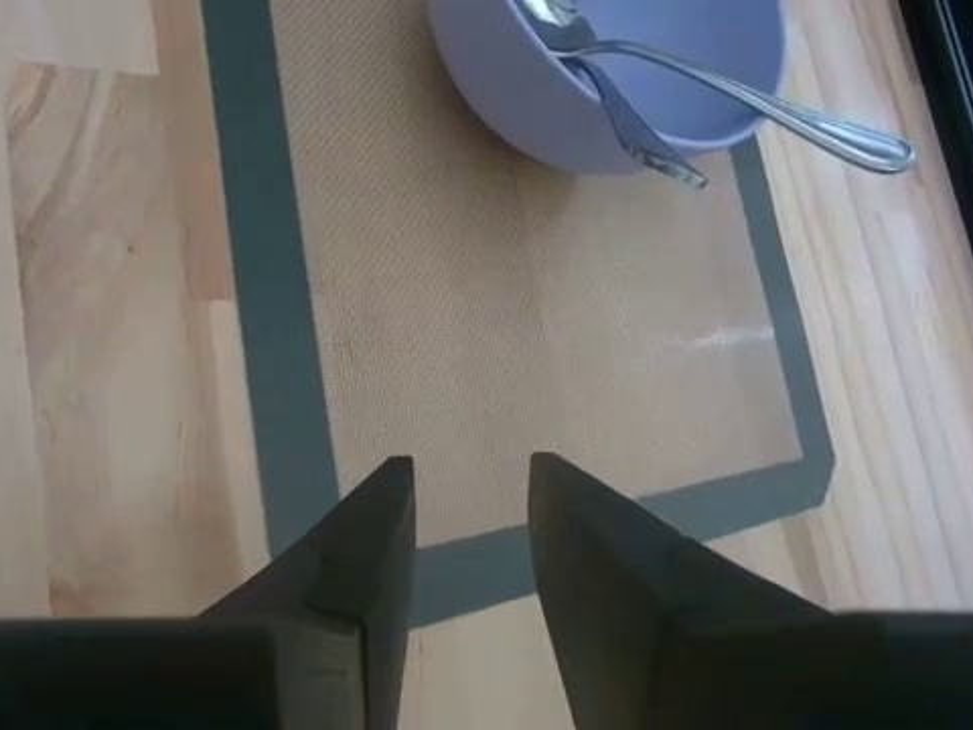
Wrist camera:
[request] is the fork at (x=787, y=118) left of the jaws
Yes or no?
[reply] no
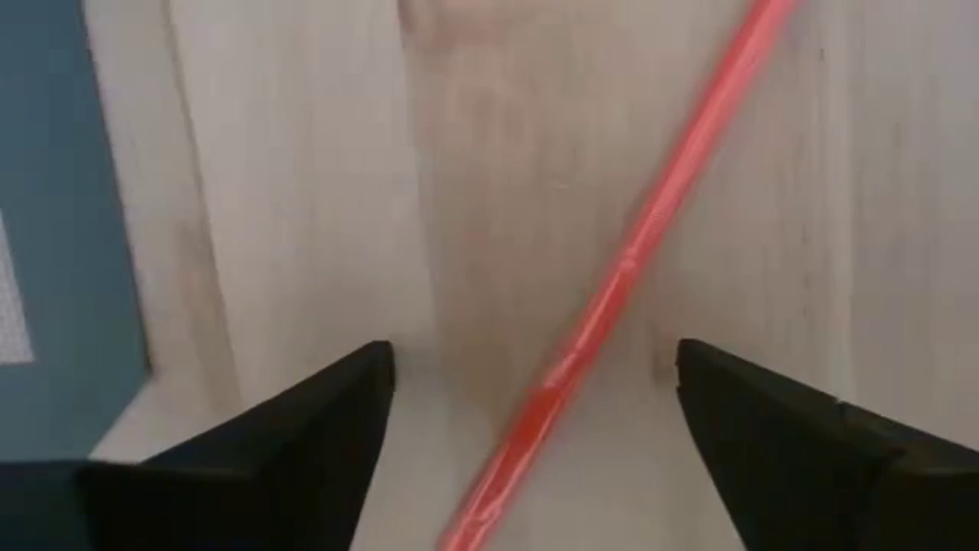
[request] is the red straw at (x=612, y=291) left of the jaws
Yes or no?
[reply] no
